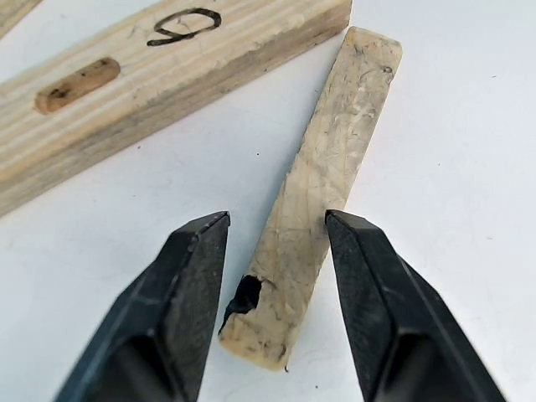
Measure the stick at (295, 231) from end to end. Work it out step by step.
Actual size ≈ 14.8 cm
Edges: (248, 358), (371, 32)
Size in the image = √((371 − 248)² + (358 − 32)²) = 348 px
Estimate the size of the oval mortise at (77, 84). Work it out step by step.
Actual size ≈ 3.9 cm
Edges: (36, 107), (117, 63)
Size in the image = √((117 − 36)² + (107 − 63)²) = 92 px
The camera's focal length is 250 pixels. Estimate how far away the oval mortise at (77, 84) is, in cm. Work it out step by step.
Distance from the camera = focal length × actual size ÷ size in the image = 250 × 3.9 ÷ 92 = 10.6 cm
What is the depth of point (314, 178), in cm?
10.4
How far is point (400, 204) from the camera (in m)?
0.113
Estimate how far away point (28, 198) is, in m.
0.114
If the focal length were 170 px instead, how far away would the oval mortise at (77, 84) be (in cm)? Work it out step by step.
Distance from the camera = focal length × actual size ÷ size in the image = 170 × 3.9 ÷ 92 = 7.2 cm
